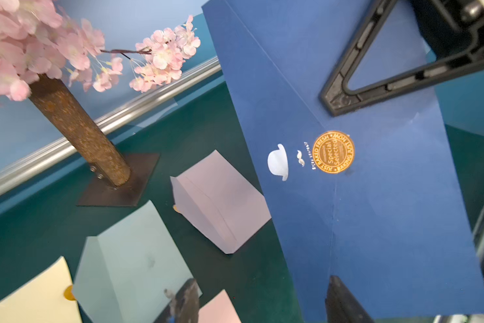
Suppose the image is cut down the middle and the two halves trade places. Would the round gold seal then sit in the left-hand half? -> yes
Does dragging the round gold seal rightward take it away from the middle of the image? -> yes
In a 1x2 grid whose cells are indexed by decreasing x, which cell contains the blue envelope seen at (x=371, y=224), column 0 or column 1? -> column 0
